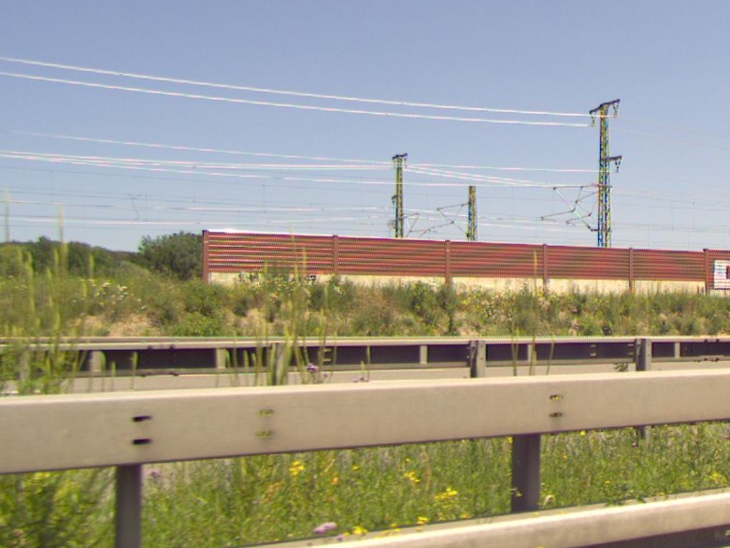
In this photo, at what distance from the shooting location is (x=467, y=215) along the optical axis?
62234 mm

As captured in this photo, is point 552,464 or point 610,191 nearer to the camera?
point 552,464

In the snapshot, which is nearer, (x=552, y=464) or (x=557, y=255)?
(x=552, y=464)

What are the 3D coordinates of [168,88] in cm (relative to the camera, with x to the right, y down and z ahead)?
(-930, -871, 4795)

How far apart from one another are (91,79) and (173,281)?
55.9 ft

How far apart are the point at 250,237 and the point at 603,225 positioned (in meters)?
25.3

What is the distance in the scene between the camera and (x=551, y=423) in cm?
313

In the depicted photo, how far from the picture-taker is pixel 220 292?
3352 cm

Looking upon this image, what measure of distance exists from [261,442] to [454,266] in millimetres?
37347

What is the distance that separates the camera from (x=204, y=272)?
36.1 metres

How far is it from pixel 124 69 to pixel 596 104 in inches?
1029

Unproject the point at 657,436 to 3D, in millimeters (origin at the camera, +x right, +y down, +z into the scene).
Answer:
(1506, 811, 4585)

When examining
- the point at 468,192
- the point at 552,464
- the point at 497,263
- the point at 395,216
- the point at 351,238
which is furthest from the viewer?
the point at 395,216

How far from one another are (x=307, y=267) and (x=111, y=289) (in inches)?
295

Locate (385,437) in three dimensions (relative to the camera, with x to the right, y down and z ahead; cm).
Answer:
(7, 49, 290)

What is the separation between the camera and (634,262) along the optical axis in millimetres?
43760

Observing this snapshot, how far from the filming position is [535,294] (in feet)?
126

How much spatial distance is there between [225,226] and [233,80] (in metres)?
12.2

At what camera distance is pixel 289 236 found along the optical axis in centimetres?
3733

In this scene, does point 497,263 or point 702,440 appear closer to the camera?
point 702,440

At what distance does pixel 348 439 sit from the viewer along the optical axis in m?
2.89

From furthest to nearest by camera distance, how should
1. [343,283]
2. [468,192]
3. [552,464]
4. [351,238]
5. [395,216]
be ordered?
[395,216] > [468,192] > [351,238] > [343,283] > [552,464]

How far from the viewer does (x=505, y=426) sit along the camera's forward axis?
3.10 metres
